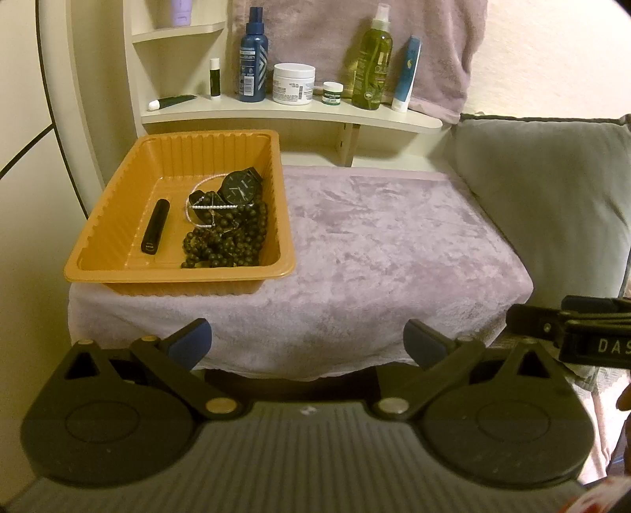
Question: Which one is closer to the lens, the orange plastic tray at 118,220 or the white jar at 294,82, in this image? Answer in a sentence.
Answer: Between the orange plastic tray at 118,220 and the white jar at 294,82, the one that comes first in depth is the orange plastic tray.

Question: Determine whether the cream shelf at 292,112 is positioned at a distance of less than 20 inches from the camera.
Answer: yes

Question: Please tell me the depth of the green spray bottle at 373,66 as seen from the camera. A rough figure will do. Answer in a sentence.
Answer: The green spray bottle at 373,66 has a depth from the camera of 15 inches.

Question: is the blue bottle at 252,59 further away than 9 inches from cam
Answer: yes

